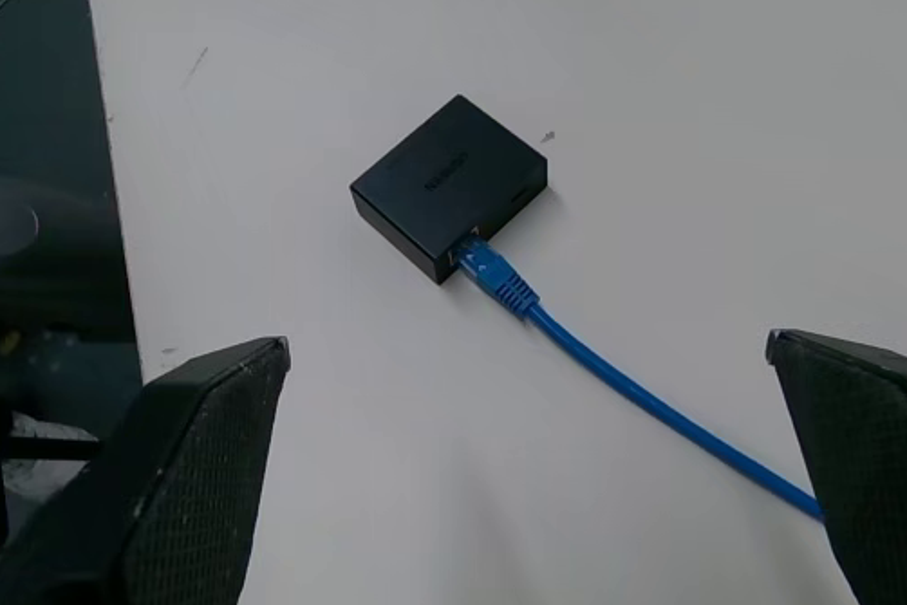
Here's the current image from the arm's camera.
The span of the small black box at (458, 179) from edge to edge is 55 mm.
From the lens, the small black box at (458, 179) is about 242 mm away.
